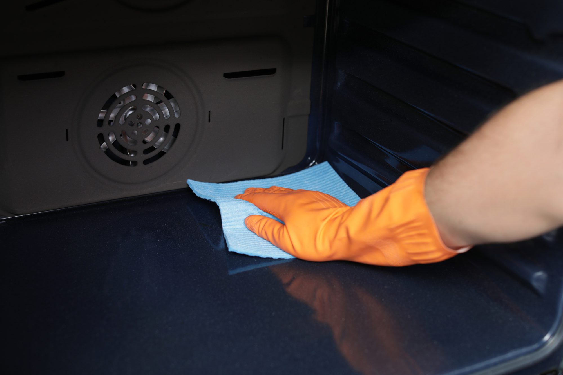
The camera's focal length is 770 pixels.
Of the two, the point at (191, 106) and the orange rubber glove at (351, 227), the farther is the point at (191, 106).
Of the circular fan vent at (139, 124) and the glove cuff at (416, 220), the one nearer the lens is the glove cuff.
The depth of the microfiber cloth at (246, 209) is 38.2 inches.
